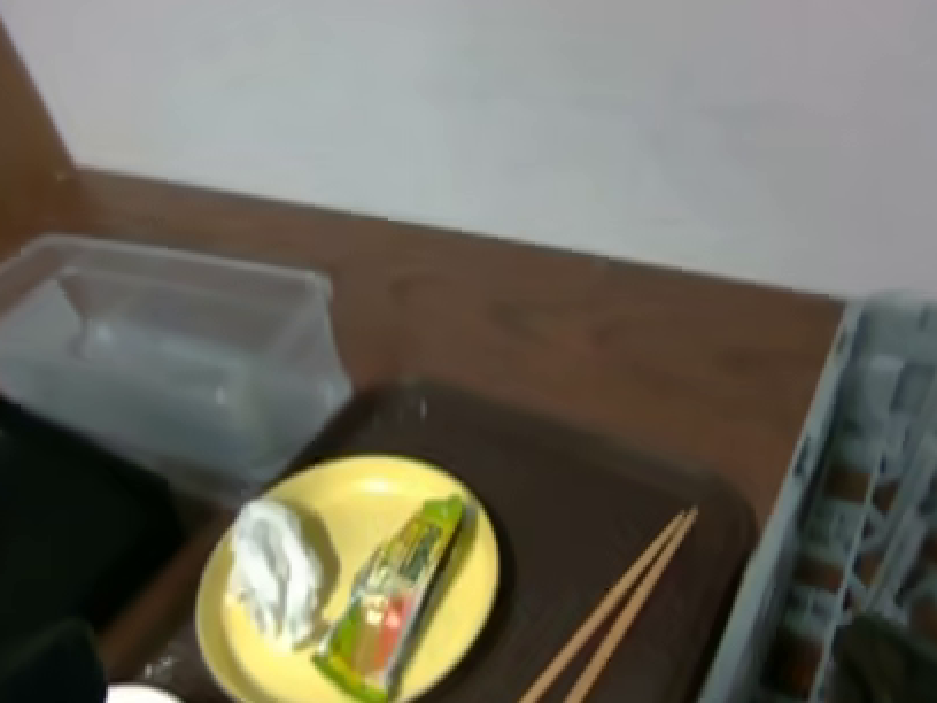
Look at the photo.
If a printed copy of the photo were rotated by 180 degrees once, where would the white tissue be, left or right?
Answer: Right.
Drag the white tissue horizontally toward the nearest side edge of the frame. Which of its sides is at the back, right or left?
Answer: Right.
